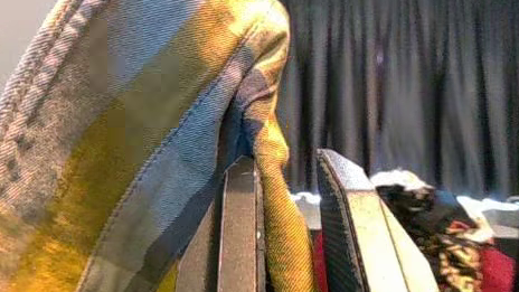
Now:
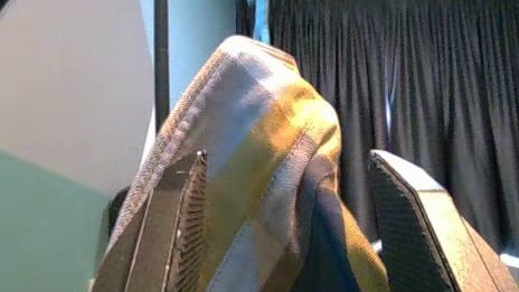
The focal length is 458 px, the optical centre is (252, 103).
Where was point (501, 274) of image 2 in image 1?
on the gripper
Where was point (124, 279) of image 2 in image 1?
on the gripper
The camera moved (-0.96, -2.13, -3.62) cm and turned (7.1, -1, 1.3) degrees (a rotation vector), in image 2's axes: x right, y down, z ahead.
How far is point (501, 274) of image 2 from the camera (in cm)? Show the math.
Match in image 1: it moves with the camera, so can't triangulate
Depth ≈ 7.4 cm
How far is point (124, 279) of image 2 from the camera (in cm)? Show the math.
Match in image 1: it moves with the camera, so can't triangulate
Depth ≈ 7.2 cm
